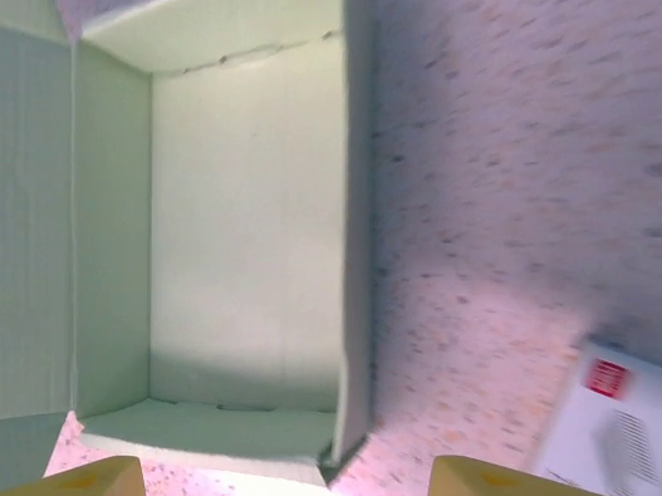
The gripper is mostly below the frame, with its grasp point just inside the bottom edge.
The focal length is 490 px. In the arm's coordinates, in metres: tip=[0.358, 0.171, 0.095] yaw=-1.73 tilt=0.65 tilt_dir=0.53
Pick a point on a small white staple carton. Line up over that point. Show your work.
Small white staple carton: at (121, 217)
Spot straight below the gripper: (391, 403)
Offset right in the picture ≈ -0.108 m
Offset up in the picture ≈ 0.072 m
Picture right, in the arm's axes = (cos(yaw), sin(yaw)) = (cos(-1.73), sin(-1.73)) = (-0.159, -0.987)
Picture up, in the arm's axes = (-sin(yaw), cos(yaw)) = (0.987, -0.159)
Move = offset right × picture right + offset up × picture up = -0.108 × (-0.159, -0.987) + 0.072 × (0.987, -0.159) = (0.088, 0.095) m
New position = tip + move = (0.358, 0.171) + (0.088, 0.095) = (0.446, 0.266) m
Length of the move = √(0.088² + 0.095²) = 0.129 m
Lined up before moving (within 0.02 m)? 0.129 ≥ 0.02, so no
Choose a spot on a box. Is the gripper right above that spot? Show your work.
Box: at (609, 442)
Spot straight below the gripper: (391, 403)
Offset right in the picture ≈ 0.061 m
Offset up in the picture ≈ -0.002 m
Picture right, in the arm's axes = (cos(yaw), sin(yaw)) = (cos(-1.73), sin(-1.73)) = (-0.159, -0.987)
Picture up, in the arm's axes = (-sin(yaw), cos(yaw)) = (0.987, -0.159)
Move = offset right × picture right + offset up × picture up = 0.061 × (-0.159, -0.987) + (-0.002) × (0.987, -0.159) = (-0.012, -0.060) m
New position = tip + move = (0.358, 0.171) + (-0.012, -0.060) = (0.346, 0.111) m
Length of the move = √((-0.012)² + (-0.060)²) = 0.061 m
Lined up (within 0.02 m)? 0.061 ≥ 0.02, so no
